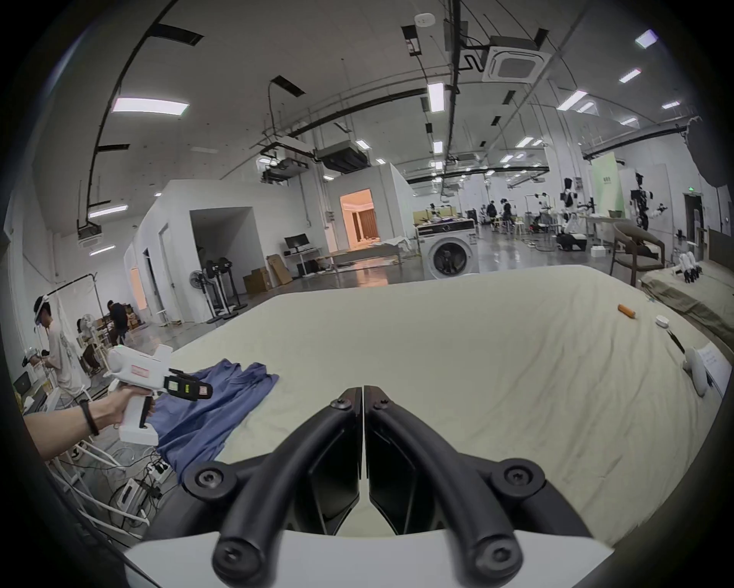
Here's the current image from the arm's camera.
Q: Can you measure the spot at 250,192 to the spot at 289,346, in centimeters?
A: 598.7 cm.
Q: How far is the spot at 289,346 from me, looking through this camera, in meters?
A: 0.681 m.
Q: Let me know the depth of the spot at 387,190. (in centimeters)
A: 660.4 cm.
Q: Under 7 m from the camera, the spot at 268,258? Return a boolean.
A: True
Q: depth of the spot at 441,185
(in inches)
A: 299.4 in.
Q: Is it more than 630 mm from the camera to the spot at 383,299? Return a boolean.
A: True
